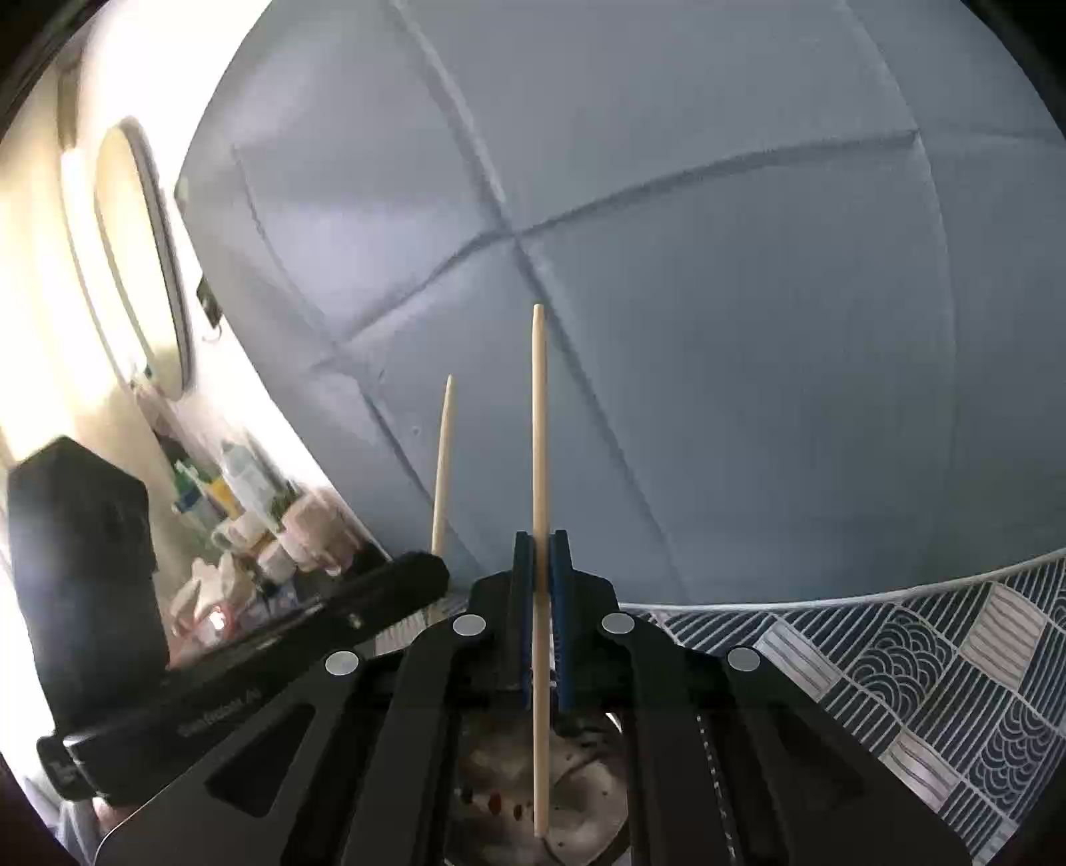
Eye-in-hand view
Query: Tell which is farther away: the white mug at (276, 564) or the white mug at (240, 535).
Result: The white mug at (240, 535).
